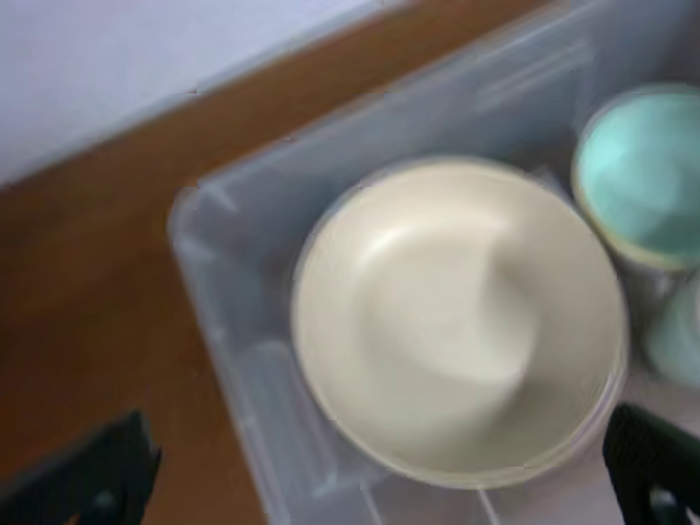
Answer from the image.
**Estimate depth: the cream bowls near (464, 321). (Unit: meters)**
0.340

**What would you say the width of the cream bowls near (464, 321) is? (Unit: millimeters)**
204

